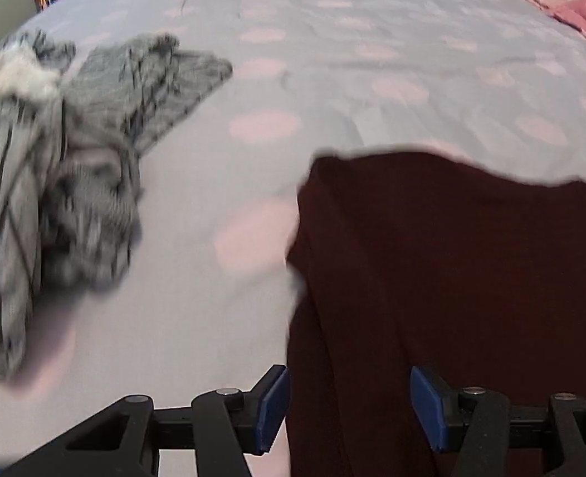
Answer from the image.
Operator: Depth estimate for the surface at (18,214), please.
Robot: Around 21.2 cm.
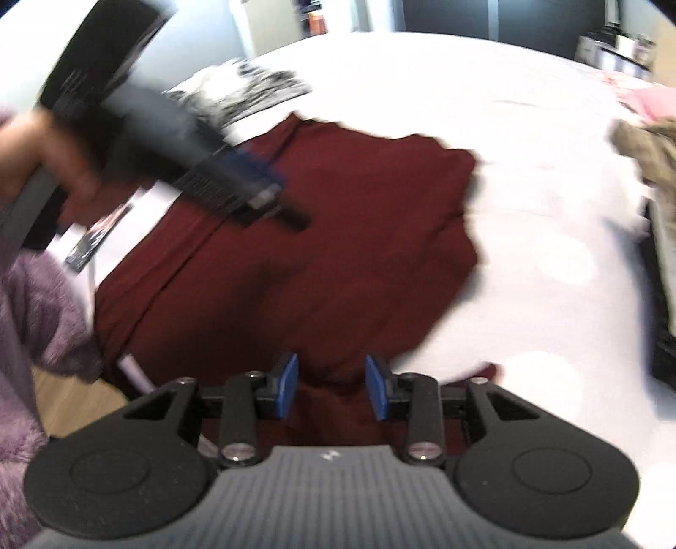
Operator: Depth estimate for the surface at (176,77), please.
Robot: Around 155.3 cm.
